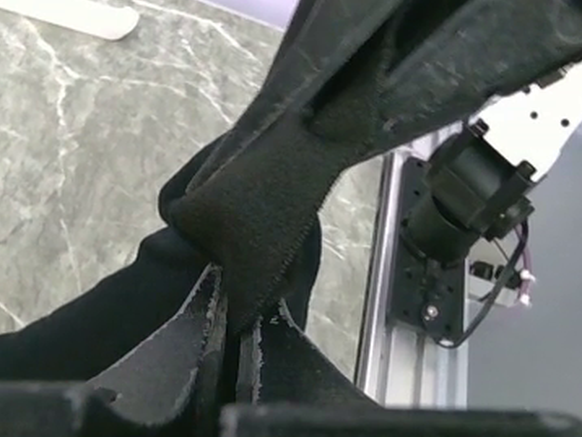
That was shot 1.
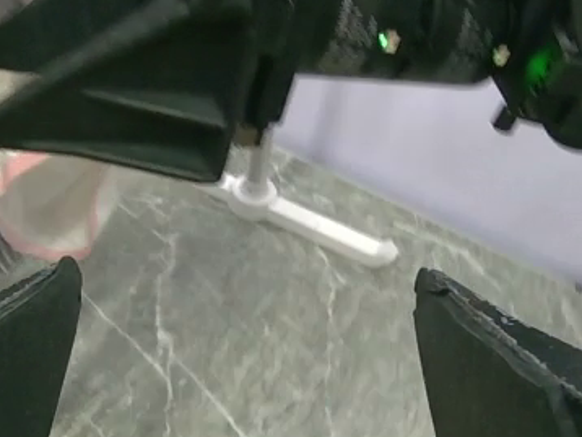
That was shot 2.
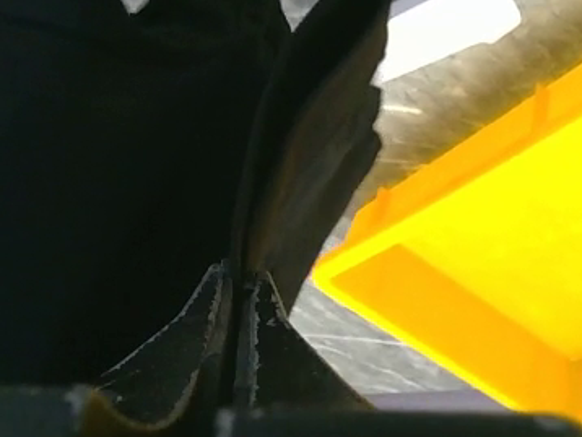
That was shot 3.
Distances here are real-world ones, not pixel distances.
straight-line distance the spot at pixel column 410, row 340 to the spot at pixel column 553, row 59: 0.216 metres.
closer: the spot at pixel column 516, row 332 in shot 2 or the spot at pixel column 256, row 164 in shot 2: The spot at pixel column 516, row 332 in shot 2.
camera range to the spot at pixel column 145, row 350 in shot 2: 0.600 metres.
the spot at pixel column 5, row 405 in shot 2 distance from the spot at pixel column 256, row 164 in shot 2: 0.661 metres.
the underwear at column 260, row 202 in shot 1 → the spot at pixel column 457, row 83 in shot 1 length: 0.042 metres.
